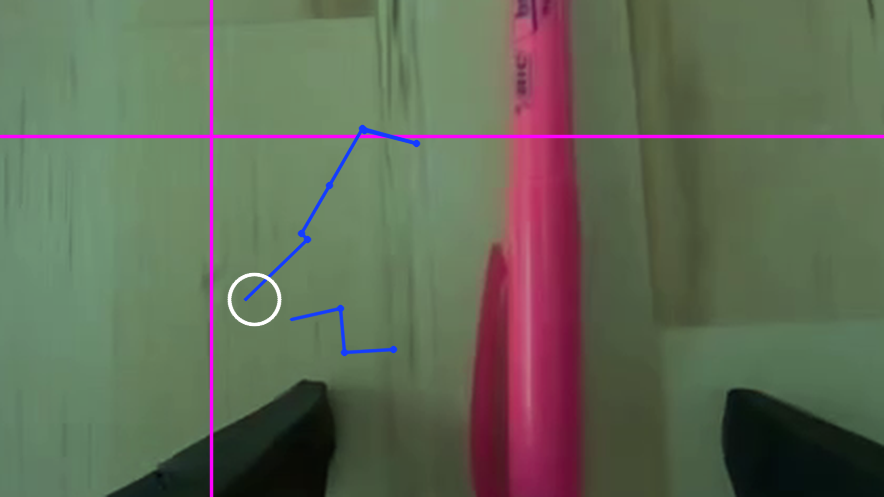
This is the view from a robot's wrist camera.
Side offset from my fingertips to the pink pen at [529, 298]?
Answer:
left: 3 mm
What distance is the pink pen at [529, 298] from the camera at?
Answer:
roughly 103 mm
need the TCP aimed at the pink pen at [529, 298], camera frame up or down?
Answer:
up
